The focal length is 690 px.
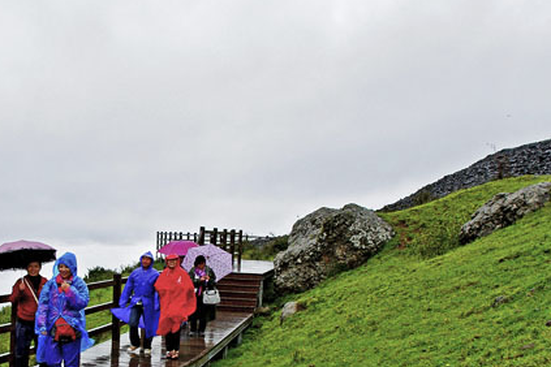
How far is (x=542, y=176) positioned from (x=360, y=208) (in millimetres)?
8414

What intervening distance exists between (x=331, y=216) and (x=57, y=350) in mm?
13956

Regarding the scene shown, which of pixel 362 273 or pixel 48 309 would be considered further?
pixel 362 273

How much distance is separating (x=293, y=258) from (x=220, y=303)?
8.64ft

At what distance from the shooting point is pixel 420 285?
1375 cm

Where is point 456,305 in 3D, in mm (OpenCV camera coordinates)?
(2743, 1931, 11167)

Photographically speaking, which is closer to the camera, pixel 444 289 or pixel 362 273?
pixel 444 289

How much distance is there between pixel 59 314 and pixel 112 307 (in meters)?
4.96

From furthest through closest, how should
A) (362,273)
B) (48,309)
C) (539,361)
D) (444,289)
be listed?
(362,273)
(444,289)
(48,309)
(539,361)

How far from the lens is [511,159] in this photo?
125 feet

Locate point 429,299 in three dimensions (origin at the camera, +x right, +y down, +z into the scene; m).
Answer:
(2.56, 2.04, 12.24)

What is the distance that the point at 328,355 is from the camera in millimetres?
10637

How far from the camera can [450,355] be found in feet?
27.7

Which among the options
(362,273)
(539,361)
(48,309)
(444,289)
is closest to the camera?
(539,361)

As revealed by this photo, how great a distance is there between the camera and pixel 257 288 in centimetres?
2050

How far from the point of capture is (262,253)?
112 feet

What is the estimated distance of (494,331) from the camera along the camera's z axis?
28.9 ft

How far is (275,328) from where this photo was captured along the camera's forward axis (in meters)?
16.6

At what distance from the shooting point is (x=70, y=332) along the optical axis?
8.69m

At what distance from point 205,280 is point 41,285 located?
7.00 meters

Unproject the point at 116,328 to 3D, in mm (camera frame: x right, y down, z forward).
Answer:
(-3319, 3038, 13930)

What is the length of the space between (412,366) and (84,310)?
4.27 m
